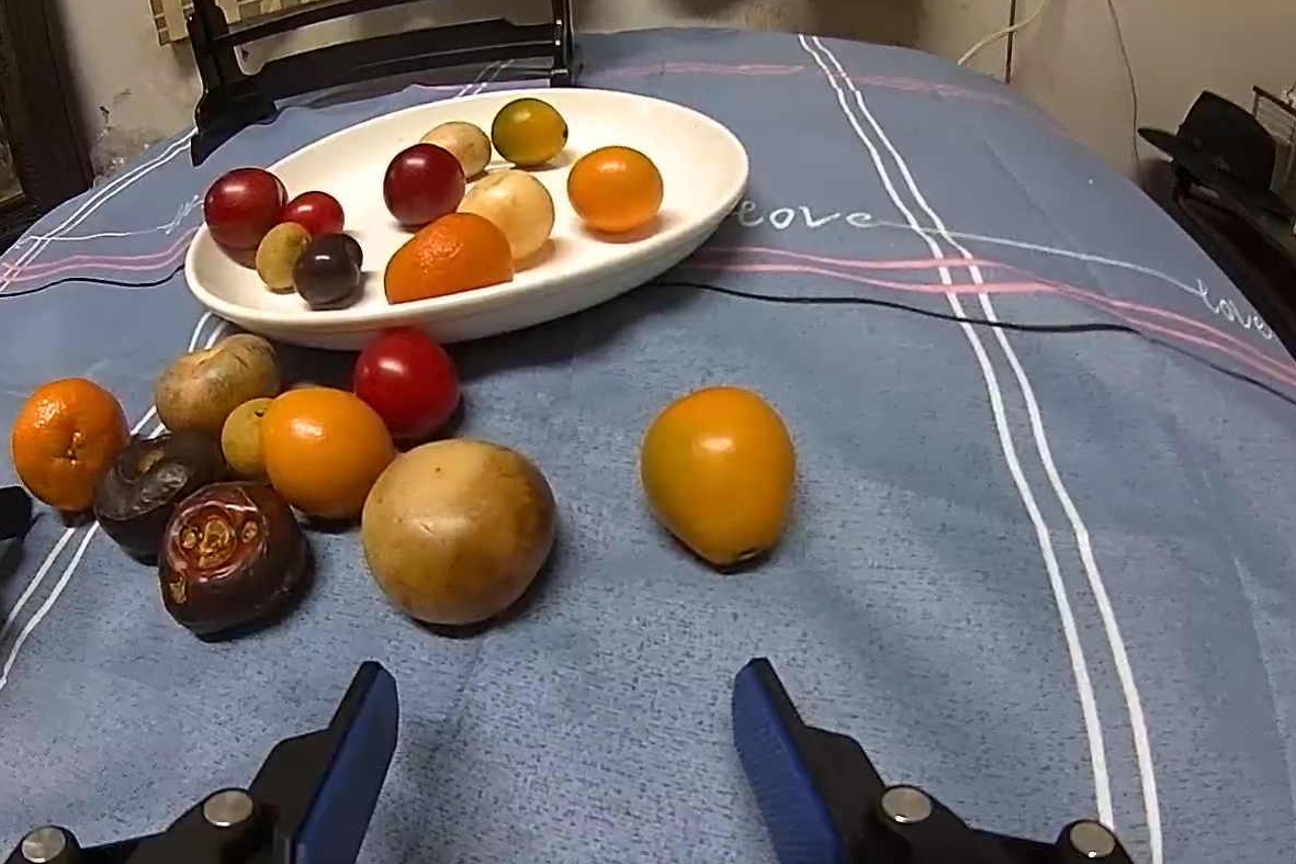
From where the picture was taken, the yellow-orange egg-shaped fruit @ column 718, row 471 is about 0.145 meters away.
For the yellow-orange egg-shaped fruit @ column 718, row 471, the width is 0.036 meters.
